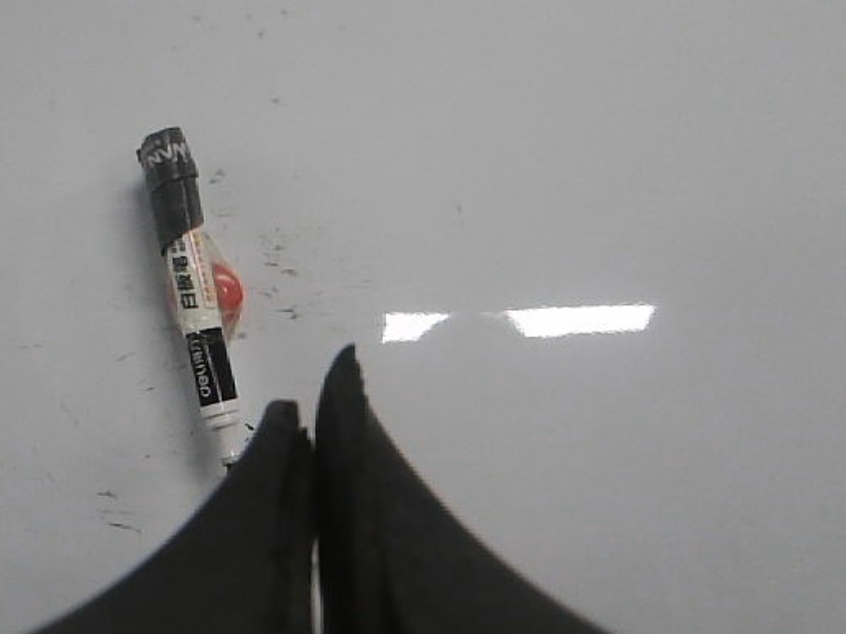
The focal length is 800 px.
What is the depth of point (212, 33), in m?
0.351
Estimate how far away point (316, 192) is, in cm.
34.1
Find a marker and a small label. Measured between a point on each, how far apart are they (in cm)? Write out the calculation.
Marker: pixel (165, 156), depth: about 31.3 cm
Small label: pixel (209, 357), depth: about 30.4 cm
Gap across the image: about 7.9 cm
Depth gap = 31.3 - 30.4 = 0.9 cm
Total distance = sqrt(gap across the image^2 + depth gap^2) = sqrt(7.9^2 + 0.9^2) = 8.0 cm
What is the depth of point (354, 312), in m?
0.333
